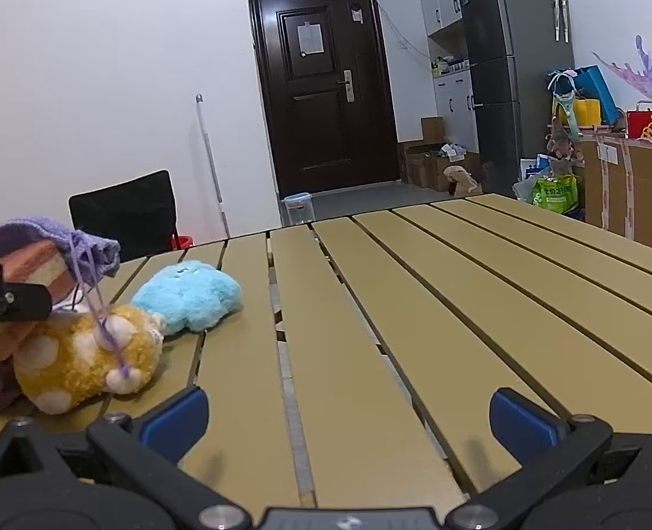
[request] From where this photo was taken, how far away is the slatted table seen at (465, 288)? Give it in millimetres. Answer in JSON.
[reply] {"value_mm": 312}
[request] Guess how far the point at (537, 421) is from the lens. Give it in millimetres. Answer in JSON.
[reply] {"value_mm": 90}
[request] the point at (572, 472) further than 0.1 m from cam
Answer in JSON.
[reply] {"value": false}
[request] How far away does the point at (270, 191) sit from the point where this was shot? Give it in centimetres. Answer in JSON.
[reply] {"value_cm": 173.5}
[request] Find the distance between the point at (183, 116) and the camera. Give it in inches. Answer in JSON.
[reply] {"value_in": 62.9}
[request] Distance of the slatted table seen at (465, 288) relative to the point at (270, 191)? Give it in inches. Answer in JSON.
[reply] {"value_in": 58.8}
